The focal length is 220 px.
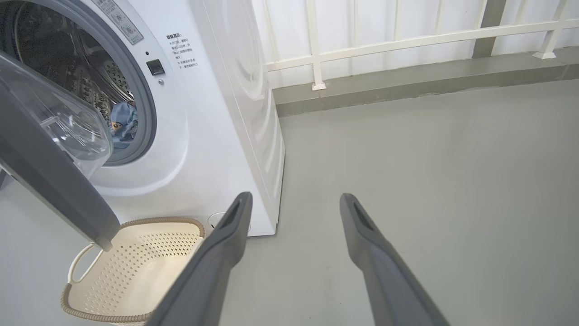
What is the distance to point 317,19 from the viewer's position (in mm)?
957

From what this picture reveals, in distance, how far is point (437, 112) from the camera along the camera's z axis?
86.9 centimetres

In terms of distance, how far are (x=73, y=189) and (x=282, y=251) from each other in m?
0.417

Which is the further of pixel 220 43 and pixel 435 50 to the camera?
pixel 435 50

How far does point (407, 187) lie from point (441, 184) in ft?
0.281

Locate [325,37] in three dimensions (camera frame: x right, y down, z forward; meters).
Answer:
(0.170, -0.570, 1.001)

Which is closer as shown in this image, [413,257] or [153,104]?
[153,104]

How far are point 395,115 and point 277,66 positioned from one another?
0.574 m

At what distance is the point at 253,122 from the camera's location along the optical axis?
48.4cm

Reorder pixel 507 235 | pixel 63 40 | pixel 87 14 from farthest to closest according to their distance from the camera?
1. pixel 63 40
2. pixel 507 235
3. pixel 87 14

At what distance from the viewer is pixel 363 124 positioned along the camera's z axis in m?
0.908

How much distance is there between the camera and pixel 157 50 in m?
0.321

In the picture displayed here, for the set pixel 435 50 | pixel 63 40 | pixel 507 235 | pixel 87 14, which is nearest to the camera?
pixel 87 14

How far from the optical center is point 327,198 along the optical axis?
2.084 ft

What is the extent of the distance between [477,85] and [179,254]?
4.300ft

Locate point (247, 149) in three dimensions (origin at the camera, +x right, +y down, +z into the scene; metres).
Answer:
(-0.080, -0.024, 0.430)

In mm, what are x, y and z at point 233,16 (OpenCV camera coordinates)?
(-106, -278, 415)

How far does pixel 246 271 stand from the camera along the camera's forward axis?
0.505 metres

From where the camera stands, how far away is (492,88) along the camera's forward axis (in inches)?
36.15

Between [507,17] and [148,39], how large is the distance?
1.339 m

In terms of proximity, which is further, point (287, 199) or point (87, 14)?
point (287, 199)

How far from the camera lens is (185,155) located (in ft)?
1.368

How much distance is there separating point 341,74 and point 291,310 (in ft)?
3.547
